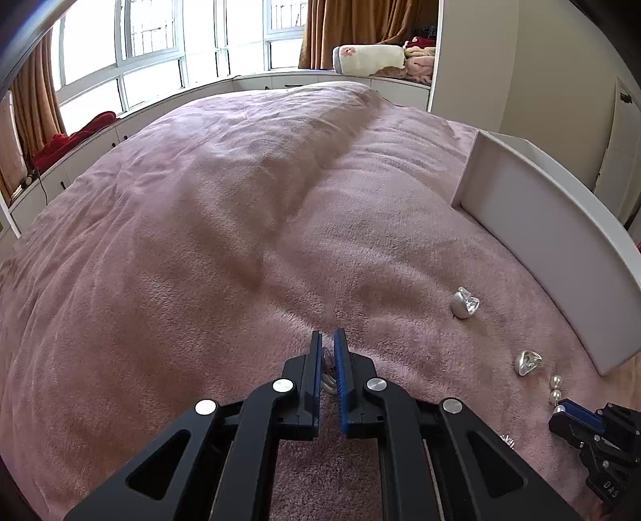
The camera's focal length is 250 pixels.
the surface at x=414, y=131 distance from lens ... 37.1 cm
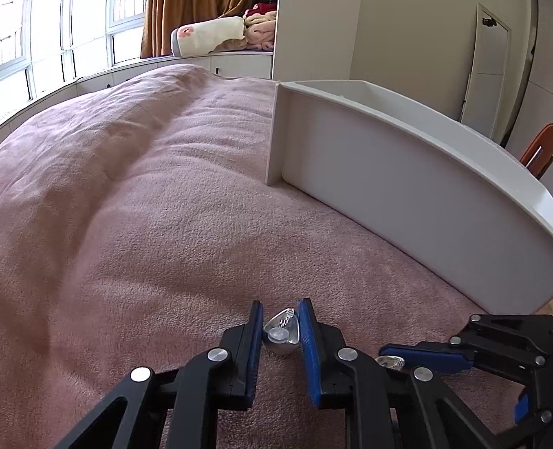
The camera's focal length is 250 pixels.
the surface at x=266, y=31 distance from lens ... 118.7 cm
